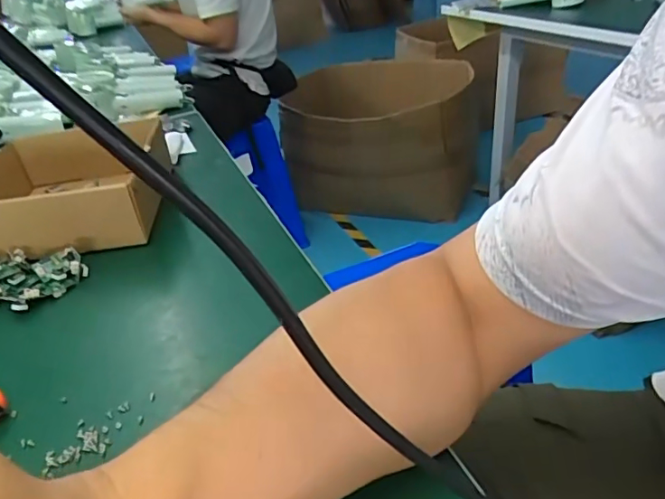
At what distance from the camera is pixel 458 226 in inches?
79.49

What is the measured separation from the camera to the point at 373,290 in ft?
0.981

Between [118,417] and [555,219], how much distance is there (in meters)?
0.299

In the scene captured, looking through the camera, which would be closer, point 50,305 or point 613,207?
point 613,207

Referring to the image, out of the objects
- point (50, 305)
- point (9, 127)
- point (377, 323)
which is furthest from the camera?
point (9, 127)

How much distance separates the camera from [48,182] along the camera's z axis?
68.4 cm

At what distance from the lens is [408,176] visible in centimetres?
183.8

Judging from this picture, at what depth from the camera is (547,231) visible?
10.28 inches

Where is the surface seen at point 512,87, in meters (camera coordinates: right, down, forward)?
(0.475, -0.428, 1.405)

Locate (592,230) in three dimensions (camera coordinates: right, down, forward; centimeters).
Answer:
(11.8, -0.9, 24.4)

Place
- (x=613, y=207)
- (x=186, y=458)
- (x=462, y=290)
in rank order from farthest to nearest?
(x=462, y=290) > (x=613, y=207) > (x=186, y=458)

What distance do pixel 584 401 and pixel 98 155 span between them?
2.048 feet

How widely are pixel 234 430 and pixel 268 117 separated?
5.608 ft

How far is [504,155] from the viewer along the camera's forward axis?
1.517m

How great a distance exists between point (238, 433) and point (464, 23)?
4.918ft

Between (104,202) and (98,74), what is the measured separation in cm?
55.9

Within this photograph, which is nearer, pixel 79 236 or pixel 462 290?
pixel 462 290

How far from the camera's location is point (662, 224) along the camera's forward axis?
229mm

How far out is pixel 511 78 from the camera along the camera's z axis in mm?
1391

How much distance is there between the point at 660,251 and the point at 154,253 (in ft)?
1.499

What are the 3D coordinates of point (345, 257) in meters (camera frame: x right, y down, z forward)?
(0.047, 0.028, 1.927)

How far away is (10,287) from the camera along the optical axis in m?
0.481

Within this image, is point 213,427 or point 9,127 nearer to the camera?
point 213,427
